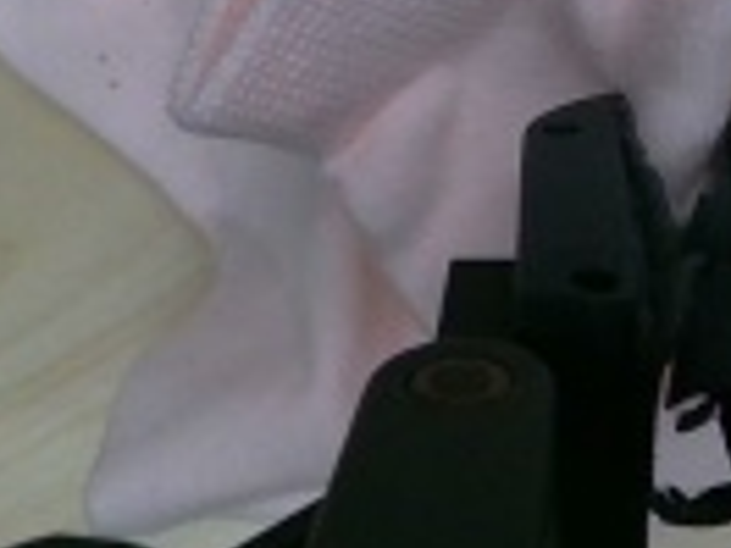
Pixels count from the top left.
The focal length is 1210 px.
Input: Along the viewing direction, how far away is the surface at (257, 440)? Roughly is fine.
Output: about 19 centimeters
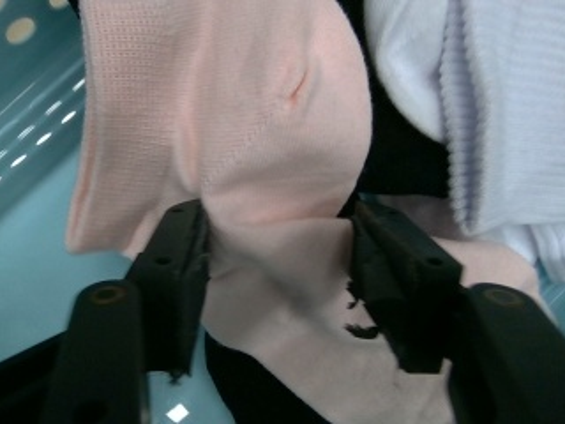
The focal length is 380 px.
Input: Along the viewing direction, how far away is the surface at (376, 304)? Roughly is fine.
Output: about 8 centimeters
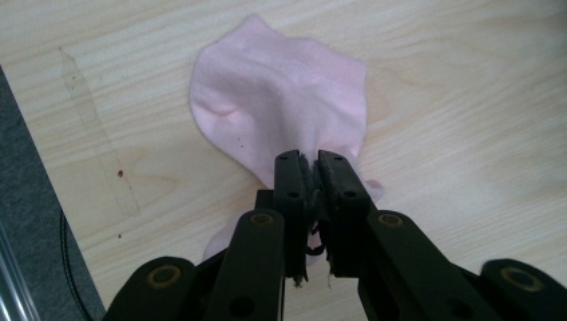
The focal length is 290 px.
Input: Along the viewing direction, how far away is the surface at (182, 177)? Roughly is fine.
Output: about 15 centimeters
